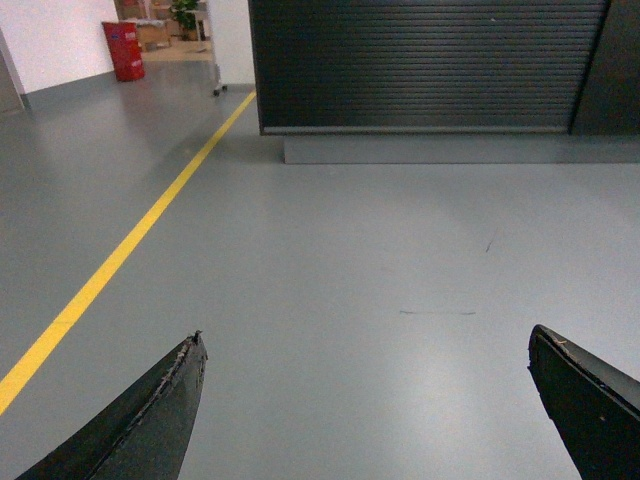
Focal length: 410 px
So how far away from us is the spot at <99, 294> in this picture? I'd say 1013 mm.
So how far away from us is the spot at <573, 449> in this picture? I'd say 85 mm.
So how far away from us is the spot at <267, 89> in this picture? I'd say 1590 mm.
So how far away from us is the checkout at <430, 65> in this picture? I'd say 1551 mm.
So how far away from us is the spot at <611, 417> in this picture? I'd say 73 mm.
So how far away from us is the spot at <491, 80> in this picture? I'd say 1580 mm.
